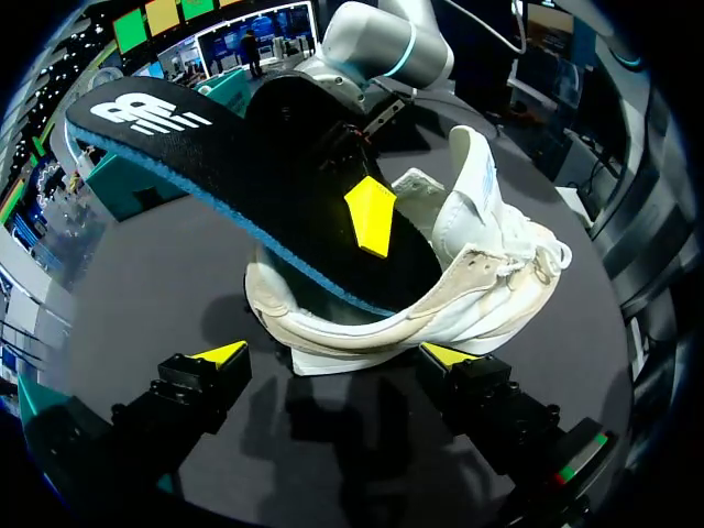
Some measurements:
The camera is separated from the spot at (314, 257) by 89 mm.
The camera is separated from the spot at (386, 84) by 579 mm.
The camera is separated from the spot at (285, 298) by 114 mm.
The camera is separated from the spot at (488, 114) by 2222 mm.
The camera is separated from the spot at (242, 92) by 417 mm.
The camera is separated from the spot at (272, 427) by 152 mm.
